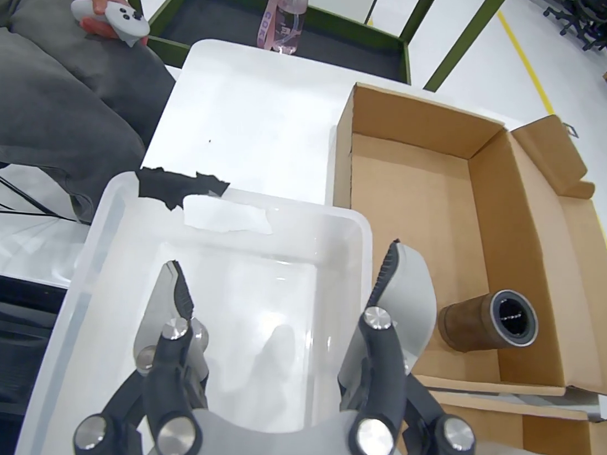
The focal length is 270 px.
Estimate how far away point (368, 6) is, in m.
1.38
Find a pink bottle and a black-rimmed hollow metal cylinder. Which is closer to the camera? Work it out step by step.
Pink bottle: pixel (283, 19), depth: about 62.6 cm
Black-rimmed hollow metal cylinder: pixel (513, 323), depth: about 23.5 cm
Comparison: 23.5 < 62.6
Closer: black-rimmed hollow metal cylinder
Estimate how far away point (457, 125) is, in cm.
33.1
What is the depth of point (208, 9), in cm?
70.1
